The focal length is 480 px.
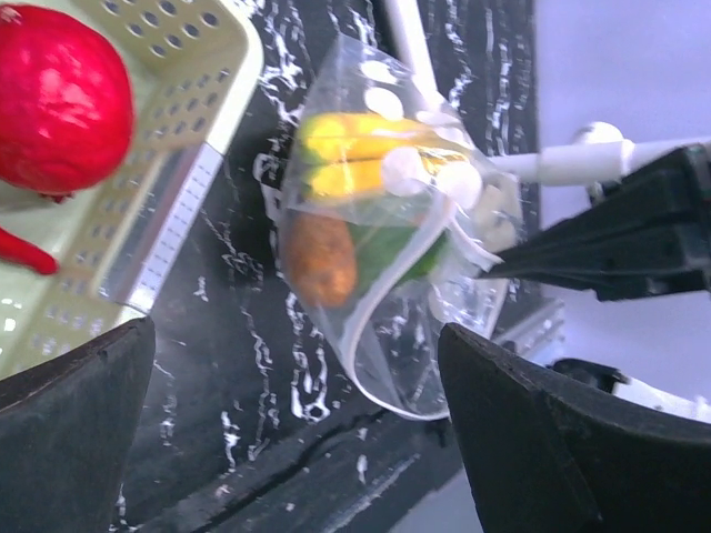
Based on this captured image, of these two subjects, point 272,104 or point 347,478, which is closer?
point 272,104

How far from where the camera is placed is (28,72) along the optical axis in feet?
0.521

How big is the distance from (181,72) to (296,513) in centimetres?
33.4

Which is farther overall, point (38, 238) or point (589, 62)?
point (589, 62)

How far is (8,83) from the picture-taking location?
15.7 centimetres

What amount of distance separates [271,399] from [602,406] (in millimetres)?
297

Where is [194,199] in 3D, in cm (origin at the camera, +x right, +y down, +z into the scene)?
(-7.1, -2.9, 20.4)

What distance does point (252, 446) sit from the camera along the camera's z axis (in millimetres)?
340

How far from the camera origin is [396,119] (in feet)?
1.037

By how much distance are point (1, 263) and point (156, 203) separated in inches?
3.36

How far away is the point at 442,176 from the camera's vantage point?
280 mm

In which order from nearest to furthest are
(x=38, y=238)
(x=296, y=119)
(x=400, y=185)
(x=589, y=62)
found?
(x=38, y=238) < (x=400, y=185) < (x=296, y=119) < (x=589, y=62)

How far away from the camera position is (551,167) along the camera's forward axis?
1.383 ft

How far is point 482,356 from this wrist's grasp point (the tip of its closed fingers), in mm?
58

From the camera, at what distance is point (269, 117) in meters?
0.340

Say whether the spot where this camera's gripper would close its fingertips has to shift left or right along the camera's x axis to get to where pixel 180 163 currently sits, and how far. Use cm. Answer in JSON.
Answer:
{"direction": "left", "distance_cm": 6.0}

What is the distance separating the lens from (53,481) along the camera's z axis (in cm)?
8.3

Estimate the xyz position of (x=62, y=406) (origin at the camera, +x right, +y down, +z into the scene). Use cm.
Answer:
(-5.7, 2.7, 8.7)

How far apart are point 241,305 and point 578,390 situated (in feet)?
0.860

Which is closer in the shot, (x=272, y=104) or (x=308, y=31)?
(x=272, y=104)

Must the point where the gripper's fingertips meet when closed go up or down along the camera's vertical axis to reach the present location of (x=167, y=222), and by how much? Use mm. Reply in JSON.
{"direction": "up", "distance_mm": 38}

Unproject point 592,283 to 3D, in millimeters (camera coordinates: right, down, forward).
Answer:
(152, 11, 328)

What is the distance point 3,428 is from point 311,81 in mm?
346

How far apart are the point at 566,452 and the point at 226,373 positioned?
0.890 feet

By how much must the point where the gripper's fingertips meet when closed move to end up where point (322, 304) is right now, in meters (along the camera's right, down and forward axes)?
(0.000, 0.003, 0.133)

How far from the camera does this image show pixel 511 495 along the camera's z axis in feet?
0.330

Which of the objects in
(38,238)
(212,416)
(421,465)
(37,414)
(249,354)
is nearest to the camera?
(37,414)
